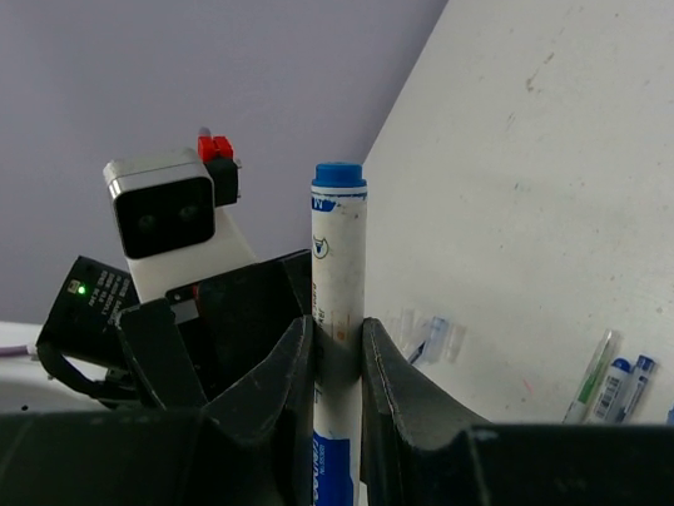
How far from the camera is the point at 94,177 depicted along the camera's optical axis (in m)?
0.697

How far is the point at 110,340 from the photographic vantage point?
10.57 inches

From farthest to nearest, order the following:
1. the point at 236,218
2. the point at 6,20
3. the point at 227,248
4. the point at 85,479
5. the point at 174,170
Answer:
the point at 236,218
the point at 6,20
the point at 227,248
the point at 174,170
the point at 85,479

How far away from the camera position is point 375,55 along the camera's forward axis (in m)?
0.797

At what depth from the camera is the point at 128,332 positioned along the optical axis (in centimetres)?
19.4

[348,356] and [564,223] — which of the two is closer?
[348,356]

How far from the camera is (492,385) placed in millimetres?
401

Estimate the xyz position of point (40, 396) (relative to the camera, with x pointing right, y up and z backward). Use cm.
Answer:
(-21.6, -10.4, -36.0)

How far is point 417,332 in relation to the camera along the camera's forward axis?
50.8cm

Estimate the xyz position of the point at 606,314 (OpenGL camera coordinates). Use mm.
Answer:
(189, -43, -342)

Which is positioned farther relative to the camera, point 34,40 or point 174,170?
point 34,40

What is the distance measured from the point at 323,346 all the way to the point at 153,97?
0.669 meters

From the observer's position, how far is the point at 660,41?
0.394 metres

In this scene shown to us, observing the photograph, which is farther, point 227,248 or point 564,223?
point 564,223

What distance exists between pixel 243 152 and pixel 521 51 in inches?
16.63

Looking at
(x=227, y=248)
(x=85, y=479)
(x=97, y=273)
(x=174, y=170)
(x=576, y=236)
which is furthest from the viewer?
(x=576, y=236)

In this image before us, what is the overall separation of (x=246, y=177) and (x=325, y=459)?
2.211 ft

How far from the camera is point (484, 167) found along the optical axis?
527mm

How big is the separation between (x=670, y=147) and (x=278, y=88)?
0.557 meters

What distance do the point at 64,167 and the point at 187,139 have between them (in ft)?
0.558

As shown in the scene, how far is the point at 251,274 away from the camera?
230 mm

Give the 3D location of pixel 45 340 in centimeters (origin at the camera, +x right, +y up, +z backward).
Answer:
(-15.8, -4.7, -26.8)

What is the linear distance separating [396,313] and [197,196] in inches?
14.69
